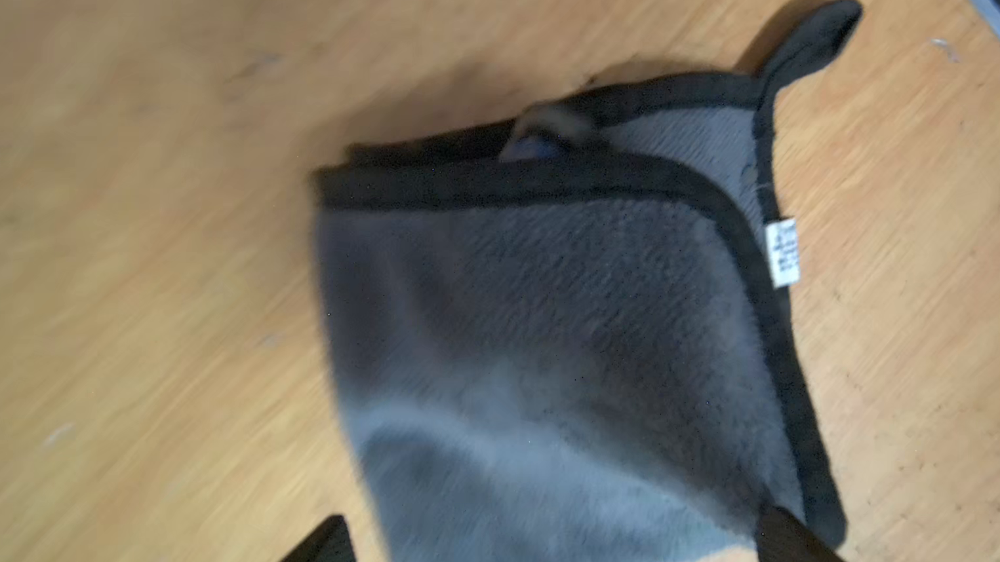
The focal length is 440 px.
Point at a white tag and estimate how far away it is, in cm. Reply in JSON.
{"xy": [780, 232], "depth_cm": 15.4}
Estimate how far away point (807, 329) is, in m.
0.163
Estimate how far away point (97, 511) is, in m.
0.155
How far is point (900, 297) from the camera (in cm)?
16.4
